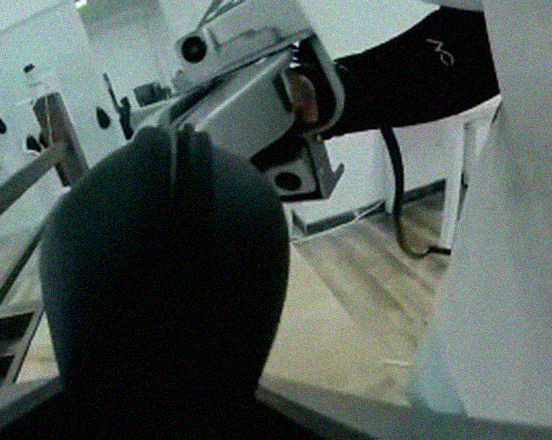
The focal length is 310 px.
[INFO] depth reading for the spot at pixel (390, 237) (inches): 76.0
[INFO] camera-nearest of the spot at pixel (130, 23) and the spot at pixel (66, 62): spot at pixel (66, 62)
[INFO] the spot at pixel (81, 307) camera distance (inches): 2.5
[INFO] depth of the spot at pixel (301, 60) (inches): 8.1
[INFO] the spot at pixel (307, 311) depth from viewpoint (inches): 21.0
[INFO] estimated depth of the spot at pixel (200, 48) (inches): 7.7
